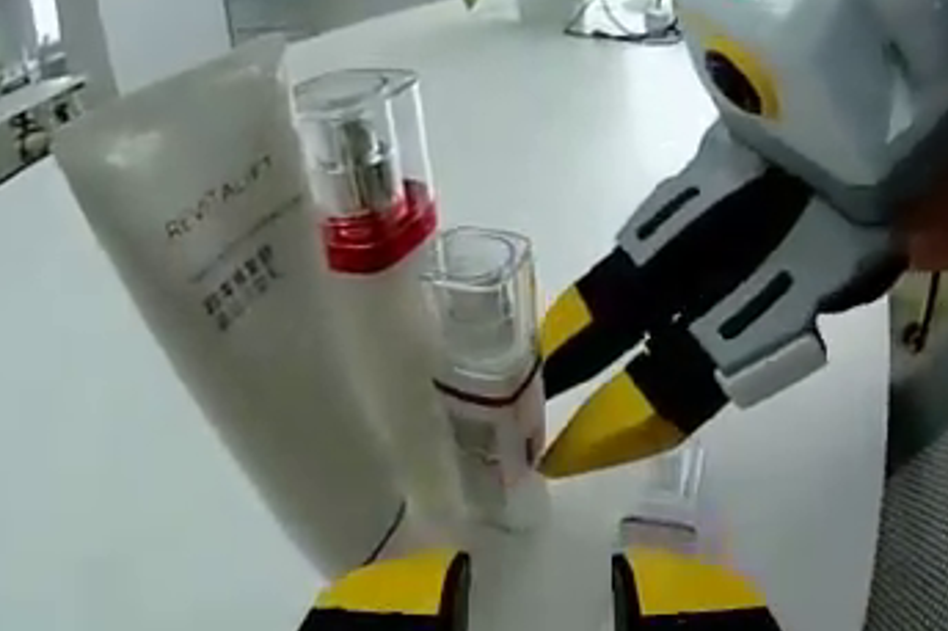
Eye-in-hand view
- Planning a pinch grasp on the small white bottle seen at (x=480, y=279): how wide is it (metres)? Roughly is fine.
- About 0.03m, judging by the image.
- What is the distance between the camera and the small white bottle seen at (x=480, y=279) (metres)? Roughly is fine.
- Looks like 0.15m.
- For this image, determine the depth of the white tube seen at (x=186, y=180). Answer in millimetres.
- Maybe 99mm.
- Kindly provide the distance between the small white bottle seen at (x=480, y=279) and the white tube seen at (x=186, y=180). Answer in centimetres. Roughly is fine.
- Approximately 8cm.
